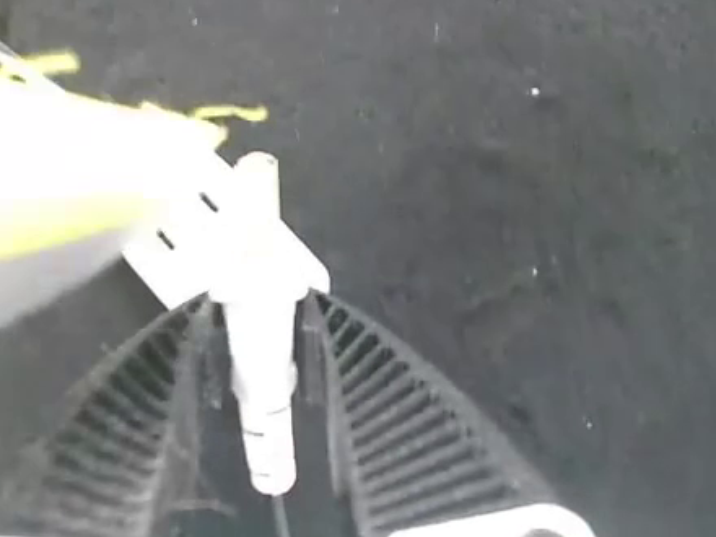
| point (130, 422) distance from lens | 3.7 inches. |
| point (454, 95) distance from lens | 7.3 inches. |
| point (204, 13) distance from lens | 7.0 inches. |
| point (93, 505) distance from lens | 3.2 inches. |
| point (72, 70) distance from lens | 6.8 inches. |
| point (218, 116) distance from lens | 6.9 inches. |
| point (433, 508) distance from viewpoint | 3.4 inches. |
